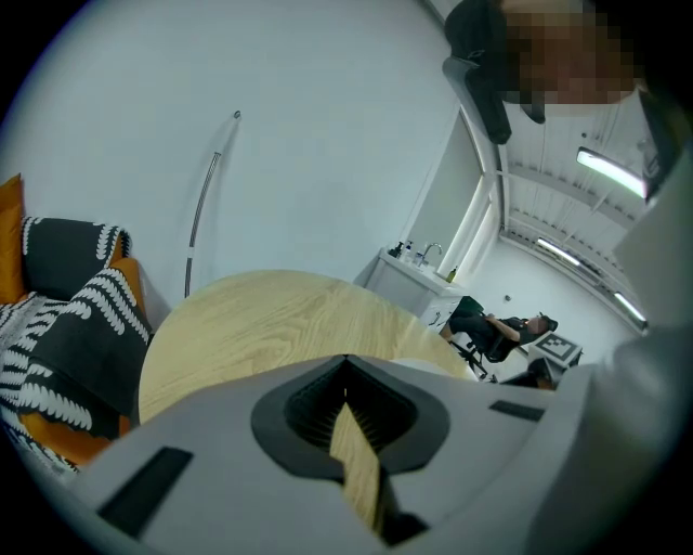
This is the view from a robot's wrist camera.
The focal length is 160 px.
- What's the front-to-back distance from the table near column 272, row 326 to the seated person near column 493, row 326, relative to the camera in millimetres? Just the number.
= 1116
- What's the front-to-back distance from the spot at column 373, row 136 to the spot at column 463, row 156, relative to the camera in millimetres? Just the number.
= 714
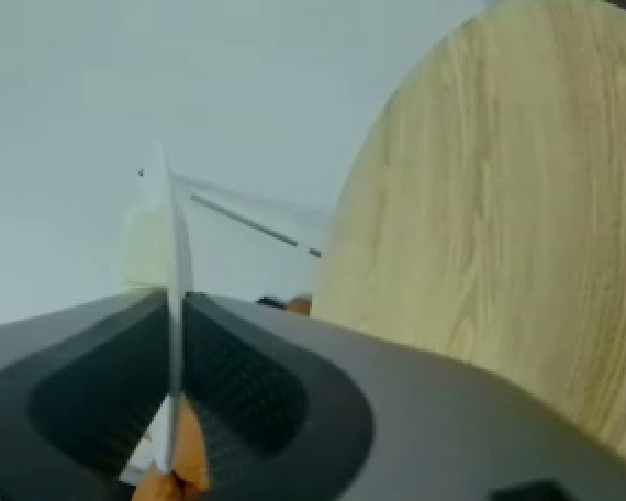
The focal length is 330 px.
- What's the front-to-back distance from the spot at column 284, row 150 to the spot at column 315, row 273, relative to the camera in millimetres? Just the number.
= 281
